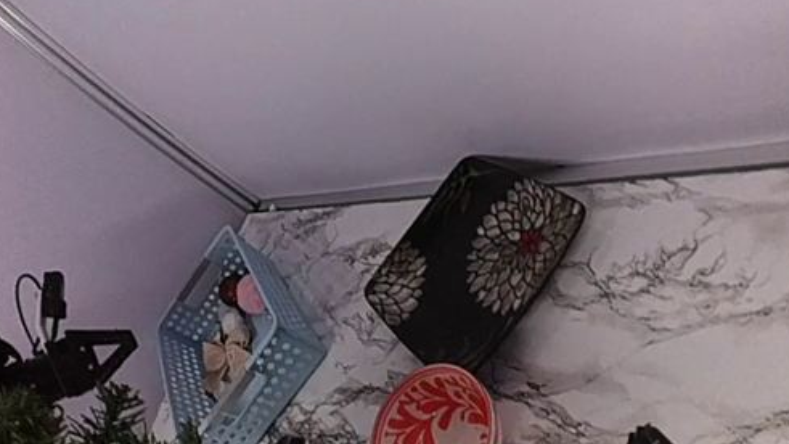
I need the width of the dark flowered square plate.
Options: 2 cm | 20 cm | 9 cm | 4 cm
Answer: 20 cm
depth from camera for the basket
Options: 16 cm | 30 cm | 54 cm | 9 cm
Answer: 54 cm
